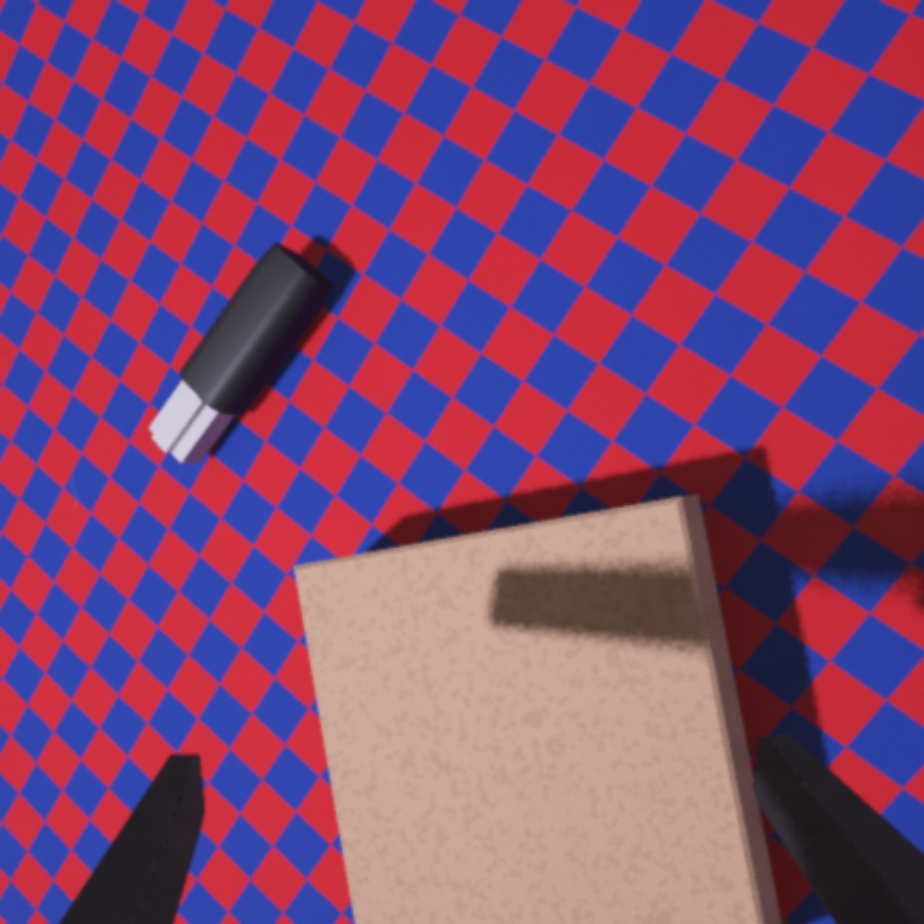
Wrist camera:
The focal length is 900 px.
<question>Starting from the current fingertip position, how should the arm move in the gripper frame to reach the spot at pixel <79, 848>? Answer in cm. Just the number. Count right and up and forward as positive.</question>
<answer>[-8.7, -8.6, 9.8]</answer>
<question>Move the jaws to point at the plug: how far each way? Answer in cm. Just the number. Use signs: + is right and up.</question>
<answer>[-4.0, 3.8]</answer>
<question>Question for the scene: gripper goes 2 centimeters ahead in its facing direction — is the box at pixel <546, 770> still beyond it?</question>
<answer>yes</answer>
